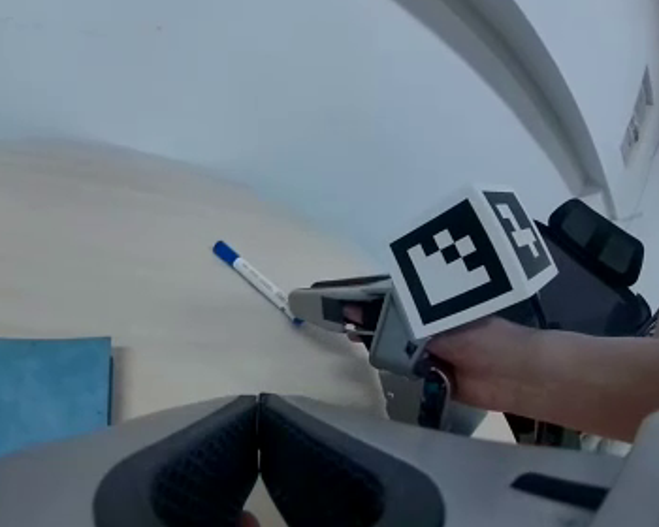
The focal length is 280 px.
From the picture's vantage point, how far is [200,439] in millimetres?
66

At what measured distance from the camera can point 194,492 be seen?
60 mm

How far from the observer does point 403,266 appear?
0.545 feet

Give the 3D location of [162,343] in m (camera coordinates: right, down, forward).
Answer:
(-0.132, 0.067, 0.199)

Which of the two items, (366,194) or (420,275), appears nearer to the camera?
(420,275)

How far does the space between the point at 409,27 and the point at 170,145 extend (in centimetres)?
70.2

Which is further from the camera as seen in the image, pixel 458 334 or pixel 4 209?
pixel 4 209

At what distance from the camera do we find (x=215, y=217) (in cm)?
42.3

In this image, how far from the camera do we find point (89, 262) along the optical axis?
0.218 m

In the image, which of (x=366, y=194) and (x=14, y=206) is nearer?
(x=14, y=206)

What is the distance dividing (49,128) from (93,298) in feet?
1.892

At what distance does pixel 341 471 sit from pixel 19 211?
0.408 meters

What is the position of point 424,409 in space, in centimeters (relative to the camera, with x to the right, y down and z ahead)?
(7.0, 10.1, 19.0)

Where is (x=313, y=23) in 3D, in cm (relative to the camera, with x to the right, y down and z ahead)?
(-0.9, -55.9, 55.3)

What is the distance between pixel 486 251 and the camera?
0.142 meters

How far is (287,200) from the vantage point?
78.5 centimetres

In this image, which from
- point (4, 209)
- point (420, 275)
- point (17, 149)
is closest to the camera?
point (420, 275)

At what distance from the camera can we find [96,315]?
0.181 metres

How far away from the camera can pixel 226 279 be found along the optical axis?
309mm

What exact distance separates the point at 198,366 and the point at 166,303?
0.243 ft

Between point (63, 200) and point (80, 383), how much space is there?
0.969 feet

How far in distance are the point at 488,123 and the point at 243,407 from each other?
1.189m

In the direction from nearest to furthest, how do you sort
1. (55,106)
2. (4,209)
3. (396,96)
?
(4,209) → (55,106) → (396,96)
